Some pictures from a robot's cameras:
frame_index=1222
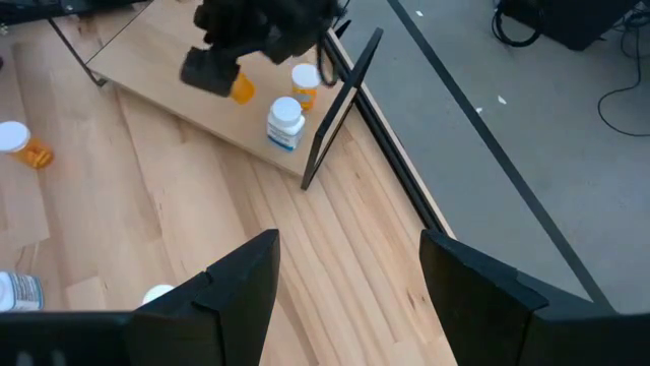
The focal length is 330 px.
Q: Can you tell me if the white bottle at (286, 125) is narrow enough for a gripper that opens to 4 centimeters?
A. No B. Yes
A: A
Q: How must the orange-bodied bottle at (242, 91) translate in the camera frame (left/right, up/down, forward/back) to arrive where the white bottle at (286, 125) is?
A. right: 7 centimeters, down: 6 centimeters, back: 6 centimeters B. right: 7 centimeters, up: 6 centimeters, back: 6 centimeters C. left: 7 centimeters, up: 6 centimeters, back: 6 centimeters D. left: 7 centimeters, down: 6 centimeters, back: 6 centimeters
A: A
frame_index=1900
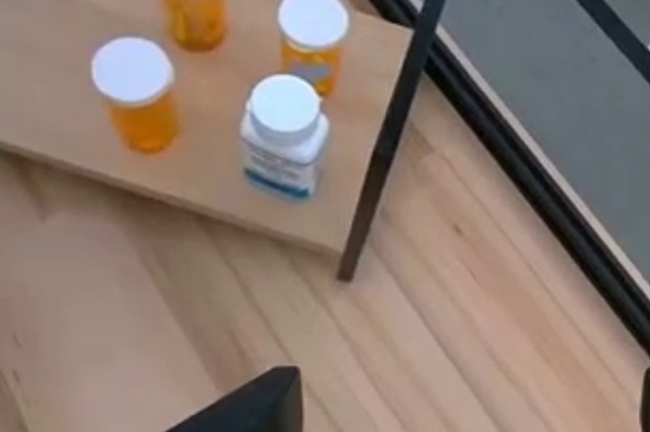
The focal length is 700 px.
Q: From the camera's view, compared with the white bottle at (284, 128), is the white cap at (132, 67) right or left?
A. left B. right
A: A
